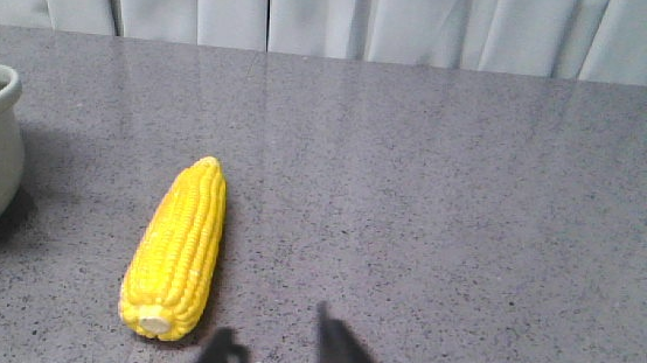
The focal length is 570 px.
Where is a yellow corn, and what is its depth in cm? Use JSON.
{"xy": [165, 287], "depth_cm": 32.4}
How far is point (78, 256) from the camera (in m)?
0.408
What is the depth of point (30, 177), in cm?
48.3
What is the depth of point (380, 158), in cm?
53.9
